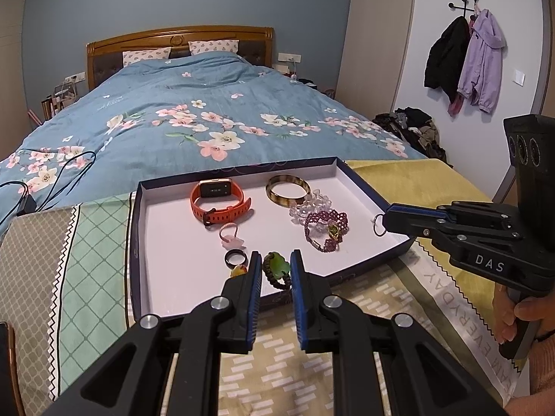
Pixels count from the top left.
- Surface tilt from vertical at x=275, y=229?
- 89°
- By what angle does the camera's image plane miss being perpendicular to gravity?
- 50°
